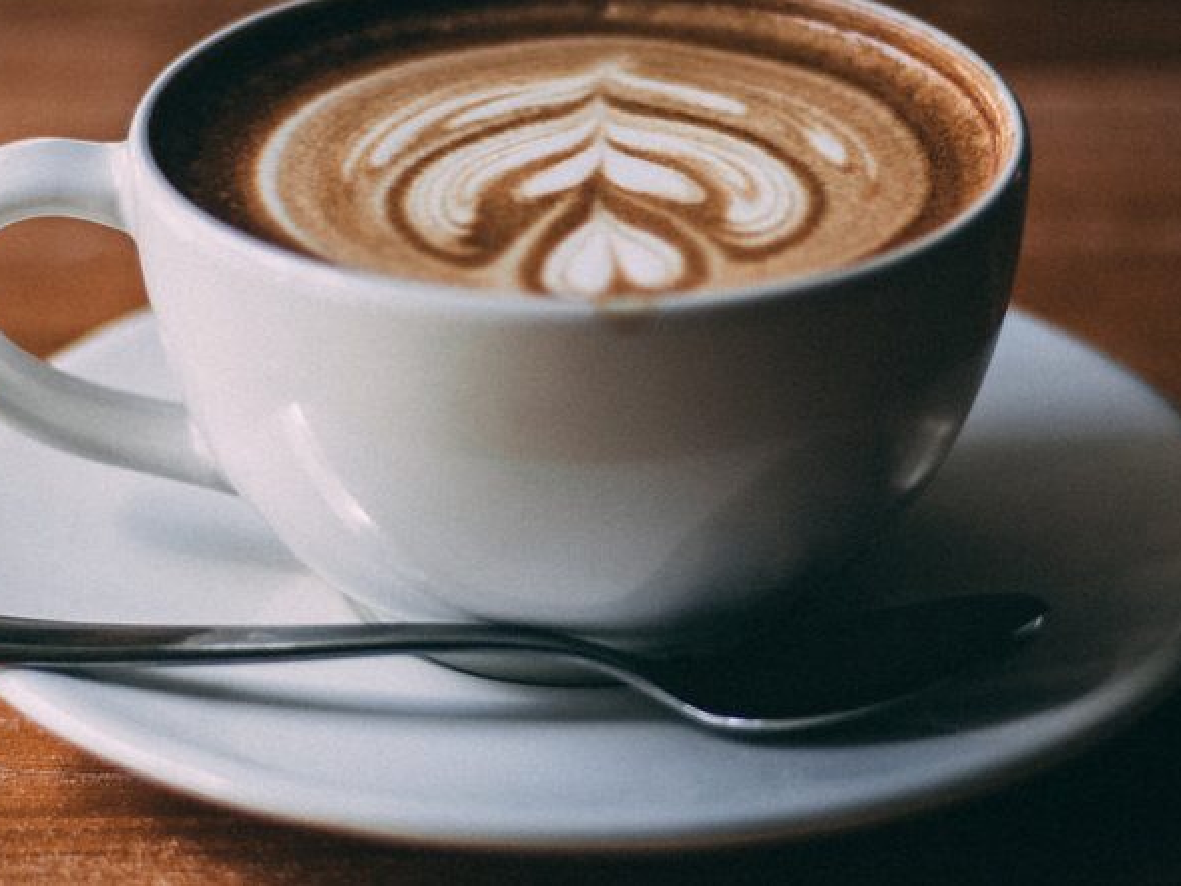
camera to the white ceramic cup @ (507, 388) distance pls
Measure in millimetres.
269

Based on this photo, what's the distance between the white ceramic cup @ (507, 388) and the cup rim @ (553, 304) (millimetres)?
11

